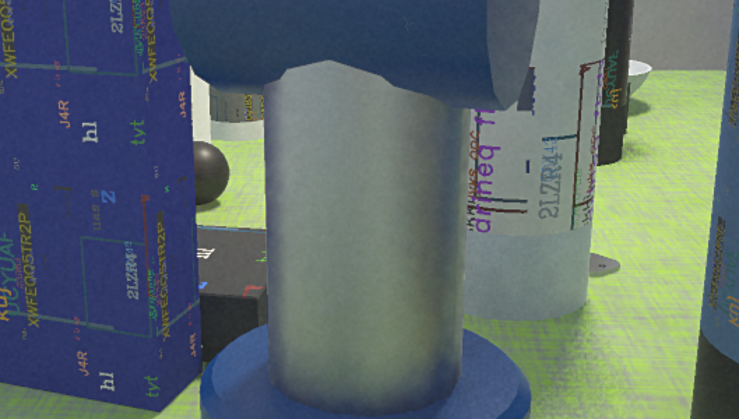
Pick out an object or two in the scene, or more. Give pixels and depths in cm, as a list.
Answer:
- box (70, 173): 34.4 cm

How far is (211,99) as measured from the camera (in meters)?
0.777

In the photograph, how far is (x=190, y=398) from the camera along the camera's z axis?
1.225 feet

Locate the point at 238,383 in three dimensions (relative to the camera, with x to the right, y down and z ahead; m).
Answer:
(-0.041, 0.055, 0.311)

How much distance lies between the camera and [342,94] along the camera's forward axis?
0.266 metres

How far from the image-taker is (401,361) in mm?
290

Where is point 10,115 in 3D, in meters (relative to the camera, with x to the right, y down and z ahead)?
(-0.128, -0.034, 0.345)

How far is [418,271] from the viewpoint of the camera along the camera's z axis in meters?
0.284

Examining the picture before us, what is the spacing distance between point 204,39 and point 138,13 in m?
0.060

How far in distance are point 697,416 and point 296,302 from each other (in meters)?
0.150

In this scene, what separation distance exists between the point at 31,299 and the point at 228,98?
0.422 meters

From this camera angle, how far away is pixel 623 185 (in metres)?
0.666

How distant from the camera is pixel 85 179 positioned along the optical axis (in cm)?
34.3

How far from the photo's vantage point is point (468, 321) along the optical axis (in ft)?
1.469

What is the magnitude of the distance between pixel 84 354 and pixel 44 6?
0.421 ft
